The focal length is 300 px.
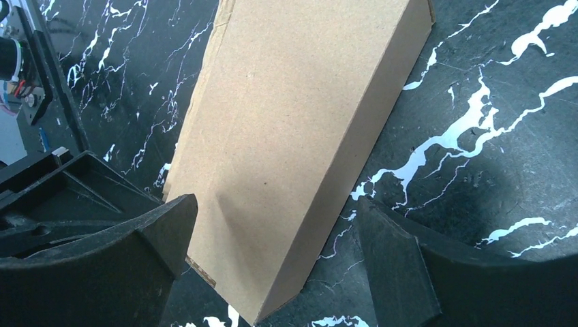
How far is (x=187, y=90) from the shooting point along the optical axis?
0.26m

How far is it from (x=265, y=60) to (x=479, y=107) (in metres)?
0.11

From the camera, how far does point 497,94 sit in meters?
0.14

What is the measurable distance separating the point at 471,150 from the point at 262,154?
4.15 inches

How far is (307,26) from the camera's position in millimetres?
137

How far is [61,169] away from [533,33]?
285 millimetres

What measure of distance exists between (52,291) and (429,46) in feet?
0.60

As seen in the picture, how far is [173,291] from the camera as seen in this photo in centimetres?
26.9

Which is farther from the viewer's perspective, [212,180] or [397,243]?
[212,180]

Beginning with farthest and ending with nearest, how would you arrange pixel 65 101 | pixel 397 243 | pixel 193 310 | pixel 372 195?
pixel 65 101 → pixel 193 310 → pixel 372 195 → pixel 397 243

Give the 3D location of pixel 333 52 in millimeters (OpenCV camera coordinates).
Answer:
(19, -50, 130)

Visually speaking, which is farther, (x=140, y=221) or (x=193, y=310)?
(x=193, y=310)

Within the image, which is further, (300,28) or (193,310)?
(193,310)

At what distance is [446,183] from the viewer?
154 mm

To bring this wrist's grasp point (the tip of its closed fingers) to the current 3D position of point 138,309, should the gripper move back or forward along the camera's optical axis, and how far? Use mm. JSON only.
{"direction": "back", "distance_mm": 58}

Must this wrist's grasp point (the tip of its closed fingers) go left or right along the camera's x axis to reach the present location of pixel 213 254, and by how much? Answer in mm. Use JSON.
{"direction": "left", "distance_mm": 35}

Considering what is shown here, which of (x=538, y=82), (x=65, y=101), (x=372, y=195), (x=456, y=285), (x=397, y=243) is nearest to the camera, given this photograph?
(x=456, y=285)

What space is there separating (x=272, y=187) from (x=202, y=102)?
0.231 feet

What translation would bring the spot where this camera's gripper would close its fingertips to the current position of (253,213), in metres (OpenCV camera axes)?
(-0.010, 0.007, 0.002)

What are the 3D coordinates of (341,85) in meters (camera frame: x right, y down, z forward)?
(0.023, -0.035, 0.129)

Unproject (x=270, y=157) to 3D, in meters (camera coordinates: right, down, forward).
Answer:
(-0.010, -0.005, 0.147)

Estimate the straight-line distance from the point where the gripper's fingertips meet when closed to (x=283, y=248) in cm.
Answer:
2.3

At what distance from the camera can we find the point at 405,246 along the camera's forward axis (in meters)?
0.09

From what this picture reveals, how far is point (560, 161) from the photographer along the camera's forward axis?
0.428ft

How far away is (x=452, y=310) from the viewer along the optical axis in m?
0.06

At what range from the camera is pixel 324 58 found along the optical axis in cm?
13.3

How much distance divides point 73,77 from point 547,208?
477 millimetres
